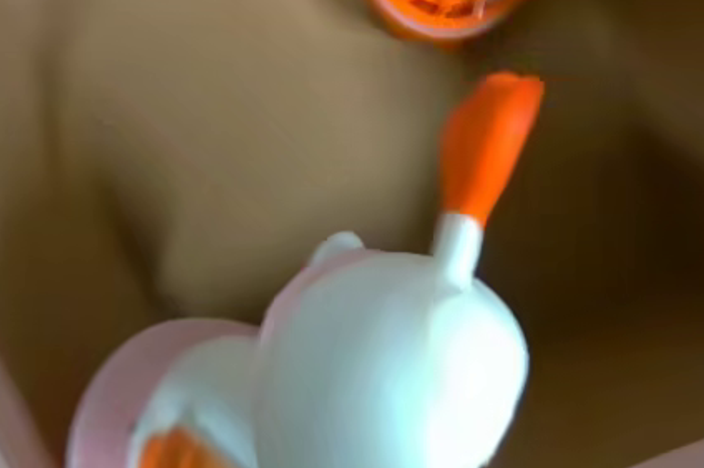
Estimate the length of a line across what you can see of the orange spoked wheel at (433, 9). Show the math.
Physical span: about 4.1 cm
Edges: (376, 9), (512, 9)
Apparent span = 512 - 376 = 136 px
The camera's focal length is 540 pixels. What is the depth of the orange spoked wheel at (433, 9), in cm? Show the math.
Depth = focal length * physical span / apparent span = 540 * 4.1 / 136 = 16.3 cm
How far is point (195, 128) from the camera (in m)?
0.191
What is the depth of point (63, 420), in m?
0.206
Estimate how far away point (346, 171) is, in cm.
19.1
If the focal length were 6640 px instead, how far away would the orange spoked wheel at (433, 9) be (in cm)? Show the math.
Depth = focal length * physical span / apparent span = 6640 * 4.1 / 136 = 200.2 cm
